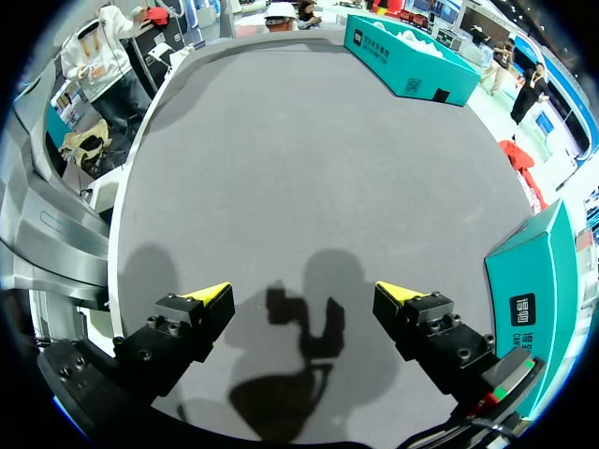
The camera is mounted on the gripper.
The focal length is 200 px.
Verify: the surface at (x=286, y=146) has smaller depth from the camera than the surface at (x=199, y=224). No
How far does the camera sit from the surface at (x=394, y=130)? Approx. 32.5 centimetres
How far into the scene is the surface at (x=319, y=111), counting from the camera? Approx. 33.8 centimetres
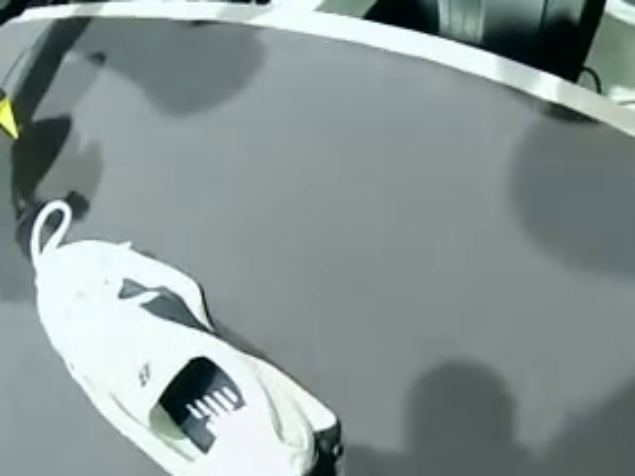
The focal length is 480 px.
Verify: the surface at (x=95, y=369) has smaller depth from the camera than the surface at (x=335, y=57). Yes
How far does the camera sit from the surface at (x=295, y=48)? Approx. 48.7 centimetres
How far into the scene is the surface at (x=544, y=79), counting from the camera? Approx. 41.3 centimetres
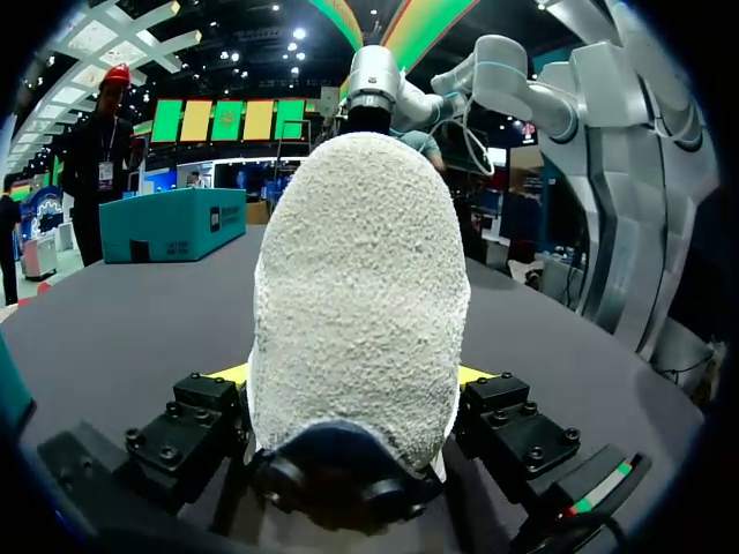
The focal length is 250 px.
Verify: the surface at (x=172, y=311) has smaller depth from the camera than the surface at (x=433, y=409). No
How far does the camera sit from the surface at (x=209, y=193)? Approx. 42.1 centimetres
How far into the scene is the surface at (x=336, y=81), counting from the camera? Approx. 419.4 centimetres
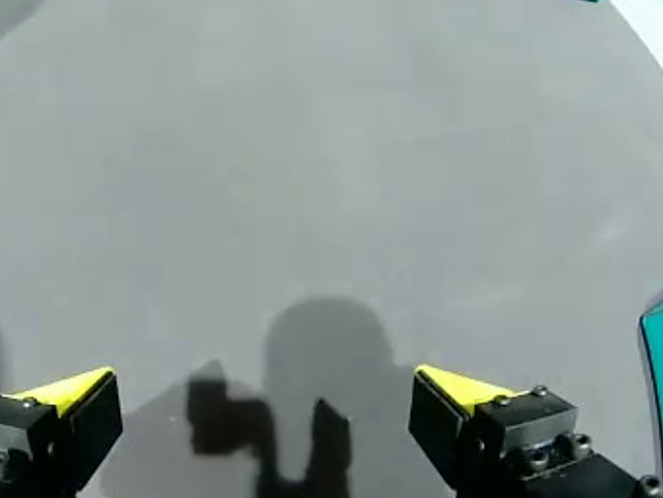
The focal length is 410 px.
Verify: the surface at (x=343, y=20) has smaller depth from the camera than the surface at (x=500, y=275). No
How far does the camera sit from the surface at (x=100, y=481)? Approx. 18.3 centimetres
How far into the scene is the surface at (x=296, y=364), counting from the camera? Approx. 22.8 centimetres
